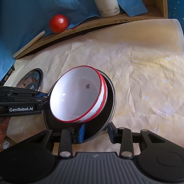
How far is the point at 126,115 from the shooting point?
0.169 m

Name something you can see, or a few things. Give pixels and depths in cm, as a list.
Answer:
- dark plate [106,113]: 12.0 cm

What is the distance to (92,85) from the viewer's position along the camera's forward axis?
5.73 inches

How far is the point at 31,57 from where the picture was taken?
18.26 inches

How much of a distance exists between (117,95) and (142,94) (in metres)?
0.047

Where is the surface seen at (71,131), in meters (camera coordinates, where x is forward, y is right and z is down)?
(0.099, -0.021, 0.039)

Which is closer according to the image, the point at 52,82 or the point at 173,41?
the point at 173,41

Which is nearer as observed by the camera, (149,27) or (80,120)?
(80,120)

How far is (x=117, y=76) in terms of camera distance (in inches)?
8.51

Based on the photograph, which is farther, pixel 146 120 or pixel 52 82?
pixel 52 82

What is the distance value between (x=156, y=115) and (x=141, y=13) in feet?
0.907

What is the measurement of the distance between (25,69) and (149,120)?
53.0 centimetres

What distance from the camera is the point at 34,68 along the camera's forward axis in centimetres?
39.8

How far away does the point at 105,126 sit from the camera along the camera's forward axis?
0.374ft

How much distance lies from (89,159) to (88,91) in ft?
0.341

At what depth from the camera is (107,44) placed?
0.292 m

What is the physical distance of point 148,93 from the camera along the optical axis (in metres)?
0.171

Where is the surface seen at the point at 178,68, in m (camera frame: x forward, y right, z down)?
(0.168, 0.188, -0.056)
